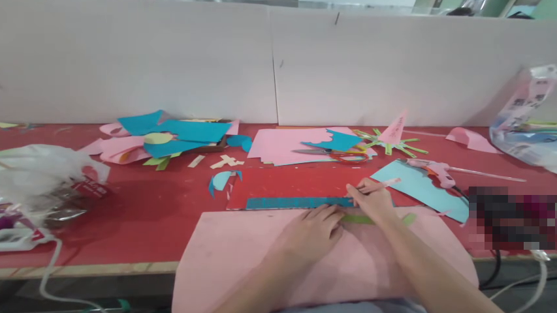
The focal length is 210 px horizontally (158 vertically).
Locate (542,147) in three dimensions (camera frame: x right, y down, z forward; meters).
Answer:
(0.733, -0.034, 0.476)

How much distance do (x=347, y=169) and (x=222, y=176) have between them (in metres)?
0.301

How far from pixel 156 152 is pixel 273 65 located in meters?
0.446

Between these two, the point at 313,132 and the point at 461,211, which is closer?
the point at 461,211

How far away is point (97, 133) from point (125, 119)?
0.148 meters

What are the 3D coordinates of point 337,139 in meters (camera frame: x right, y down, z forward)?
(0.187, -0.073, 0.636)

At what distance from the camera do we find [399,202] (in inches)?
15.64

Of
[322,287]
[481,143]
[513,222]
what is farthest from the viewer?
[481,143]

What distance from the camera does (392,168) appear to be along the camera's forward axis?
1.620ft

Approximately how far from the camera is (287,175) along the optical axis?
0.491m

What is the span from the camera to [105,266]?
0.327m

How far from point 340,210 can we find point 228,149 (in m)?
0.388

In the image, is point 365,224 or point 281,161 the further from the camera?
point 281,161

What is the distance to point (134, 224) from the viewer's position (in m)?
0.392

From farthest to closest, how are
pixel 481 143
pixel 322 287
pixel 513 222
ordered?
1. pixel 481 143
2. pixel 513 222
3. pixel 322 287

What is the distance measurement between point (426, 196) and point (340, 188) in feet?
0.627

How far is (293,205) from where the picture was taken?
0.408 meters

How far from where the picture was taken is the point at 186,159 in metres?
0.588

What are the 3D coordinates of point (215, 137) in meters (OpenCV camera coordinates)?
(-0.183, -0.074, 0.647)

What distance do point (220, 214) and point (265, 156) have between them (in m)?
0.236

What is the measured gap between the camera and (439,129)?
692 millimetres

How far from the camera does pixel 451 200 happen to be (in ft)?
1.290

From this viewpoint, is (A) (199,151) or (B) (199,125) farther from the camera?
(B) (199,125)
